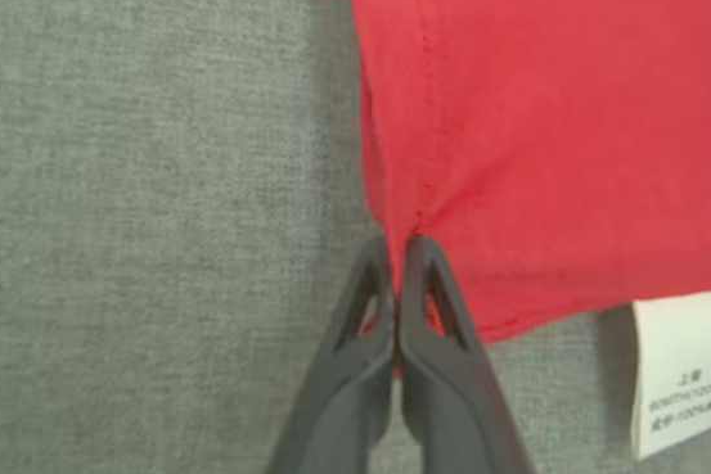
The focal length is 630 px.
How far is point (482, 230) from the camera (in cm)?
11.3
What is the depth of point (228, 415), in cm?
9.7
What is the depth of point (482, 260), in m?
0.11
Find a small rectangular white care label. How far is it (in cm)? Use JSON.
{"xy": [692, 326], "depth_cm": 11.5}
